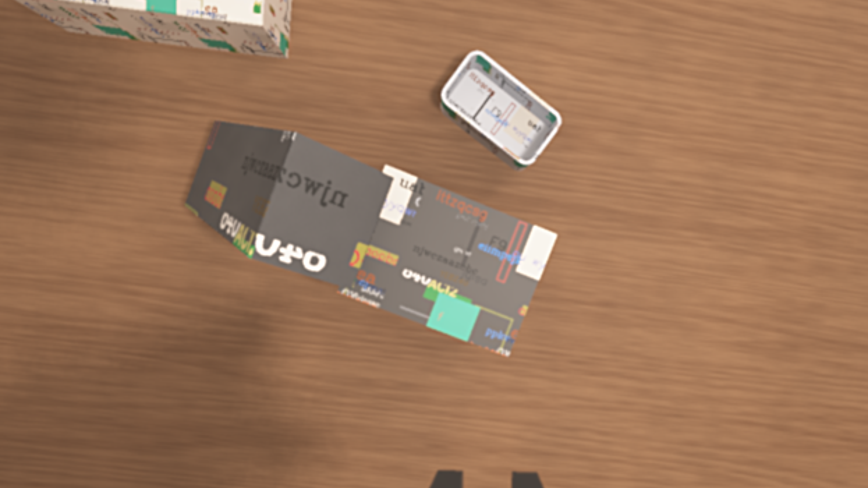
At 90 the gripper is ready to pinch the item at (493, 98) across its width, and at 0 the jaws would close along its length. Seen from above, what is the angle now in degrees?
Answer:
36
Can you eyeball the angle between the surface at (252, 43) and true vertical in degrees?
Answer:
0
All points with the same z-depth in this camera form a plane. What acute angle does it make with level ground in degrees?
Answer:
0
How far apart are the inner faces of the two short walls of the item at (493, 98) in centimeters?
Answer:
6.6
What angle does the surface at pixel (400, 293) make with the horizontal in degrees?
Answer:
0
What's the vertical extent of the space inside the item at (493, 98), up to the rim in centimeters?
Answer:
3.1
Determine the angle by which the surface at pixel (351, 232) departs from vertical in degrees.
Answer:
58
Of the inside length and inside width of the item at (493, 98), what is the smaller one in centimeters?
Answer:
3.4
